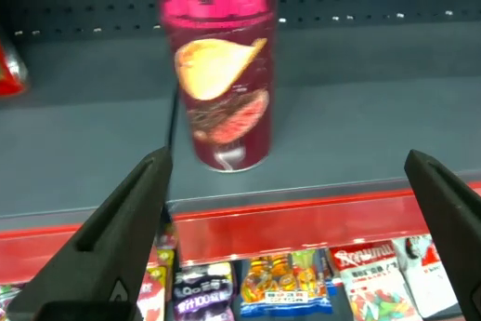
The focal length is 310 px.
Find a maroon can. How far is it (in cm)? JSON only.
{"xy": [219, 29], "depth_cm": 16.0}
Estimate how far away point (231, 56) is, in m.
0.17
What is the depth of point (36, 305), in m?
0.06
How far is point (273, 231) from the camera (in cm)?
22.0
